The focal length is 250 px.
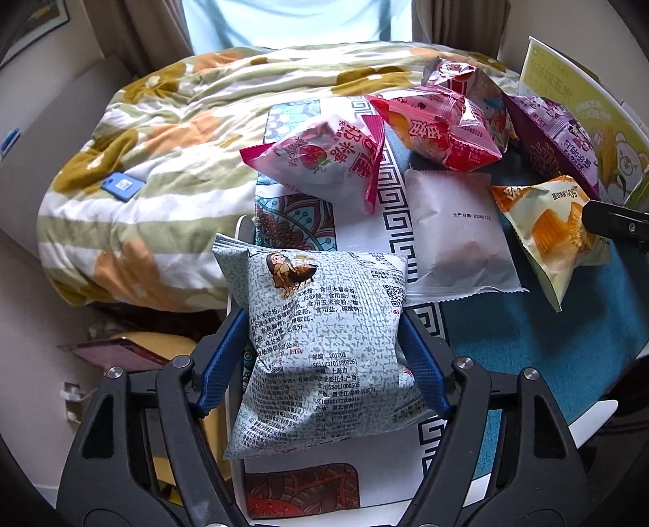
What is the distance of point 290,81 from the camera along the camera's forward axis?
0.67m

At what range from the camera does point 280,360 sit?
78 millimetres

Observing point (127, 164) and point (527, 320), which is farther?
point (127, 164)

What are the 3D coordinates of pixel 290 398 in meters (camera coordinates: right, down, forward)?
(-0.012, 0.052, 0.075)

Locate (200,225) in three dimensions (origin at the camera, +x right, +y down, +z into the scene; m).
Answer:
(-0.241, -0.044, 0.443)

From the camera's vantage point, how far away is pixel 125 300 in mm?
472

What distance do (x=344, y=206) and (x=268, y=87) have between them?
2.348 ft

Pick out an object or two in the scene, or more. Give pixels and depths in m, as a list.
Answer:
- flowered quilt (162, 142): 0.575 m
- strawberry bag (325, 162): 0.171 m
- grey speckled snack bag (325, 349): 0.079 m
- plain white packet (458, 227): 0.135 m
- blue card (121, 187): 0.489 m

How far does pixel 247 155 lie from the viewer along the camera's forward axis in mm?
163

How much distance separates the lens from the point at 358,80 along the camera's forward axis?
0.63 m

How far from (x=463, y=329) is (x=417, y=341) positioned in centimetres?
7.6

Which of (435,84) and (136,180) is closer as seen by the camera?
(435,84)

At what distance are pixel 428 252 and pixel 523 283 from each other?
9.3 cm

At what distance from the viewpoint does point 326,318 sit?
0.09 metres

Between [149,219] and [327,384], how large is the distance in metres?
0.55

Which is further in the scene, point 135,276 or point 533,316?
point 135,276

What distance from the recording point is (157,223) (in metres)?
0.45

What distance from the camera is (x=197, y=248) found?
0.43 m
